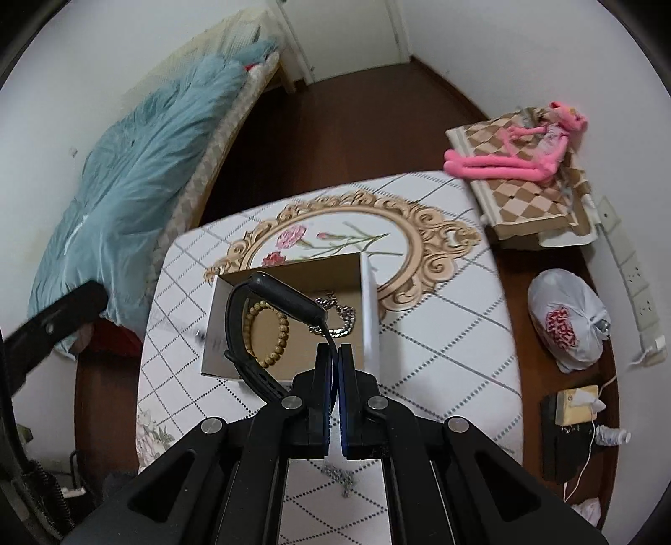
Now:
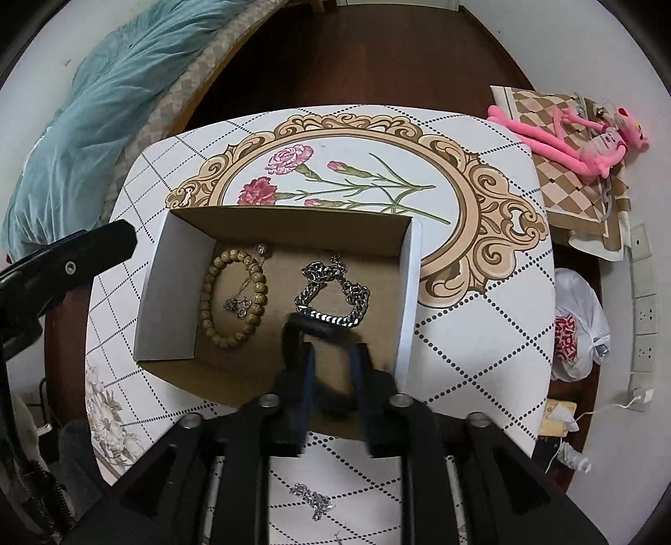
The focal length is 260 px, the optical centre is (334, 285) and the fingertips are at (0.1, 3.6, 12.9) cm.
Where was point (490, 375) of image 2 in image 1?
[454, 348]
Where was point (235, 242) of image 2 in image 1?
[262, 295]
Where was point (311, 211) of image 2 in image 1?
[307, 263]
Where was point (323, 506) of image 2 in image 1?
[349, 482]
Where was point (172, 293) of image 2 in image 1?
[223, 331]
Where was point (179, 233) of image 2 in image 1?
[225, 292]
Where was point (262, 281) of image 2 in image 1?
[284, 317]
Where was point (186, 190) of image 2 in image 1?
[220, 267]
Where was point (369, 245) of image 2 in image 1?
[347, 279]
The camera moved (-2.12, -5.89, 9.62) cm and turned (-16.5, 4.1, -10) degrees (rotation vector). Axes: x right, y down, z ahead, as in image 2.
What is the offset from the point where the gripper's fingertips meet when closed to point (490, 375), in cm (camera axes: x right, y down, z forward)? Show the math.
In image 1: (454, 348)
Lens distortion: too large to triangulate
Estimated depth: about 16.6 cm
Right of the camera: about 12.1 cm
Down from the camera: about 7.0 cm
Offset = (right, down, depth) - fingertips = (12.1, 7.0, 16.6) - (0.1, 3.6, 12.9) = (12.0, 3.4, 3.7) cm
Would closing now pinch that exact spot? no
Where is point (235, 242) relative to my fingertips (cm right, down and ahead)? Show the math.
In image 1: (262, 295)
Lens distortion: too large to triangulate
Estimated depth: about 21.8 cm
Right of the camera: about -8.9 cm
Down from the camera: about -3.9 cm
Offset = (right, down, depth) - fingertips = (-8.9, -3.9, 21.8) - (0.1, 3.6, 12.9) = (-9.0, -7.5, 8.9) cm
Would closing now pinch that exact spot? no
